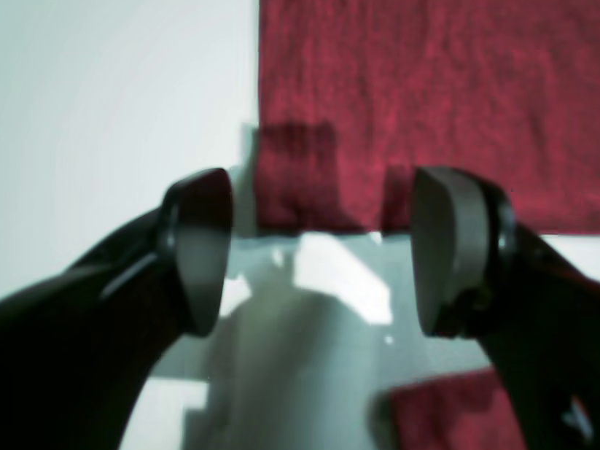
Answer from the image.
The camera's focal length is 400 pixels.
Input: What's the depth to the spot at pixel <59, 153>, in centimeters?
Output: 17.5 cm.
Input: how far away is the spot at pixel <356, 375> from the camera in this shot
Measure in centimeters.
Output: 14.4 cm.
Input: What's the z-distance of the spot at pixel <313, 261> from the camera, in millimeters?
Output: 150 mm.
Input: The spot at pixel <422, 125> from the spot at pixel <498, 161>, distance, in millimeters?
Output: 31 mm.
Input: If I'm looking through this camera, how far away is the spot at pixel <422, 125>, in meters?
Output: 0.146 m.
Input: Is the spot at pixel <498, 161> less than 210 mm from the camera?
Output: Yes.
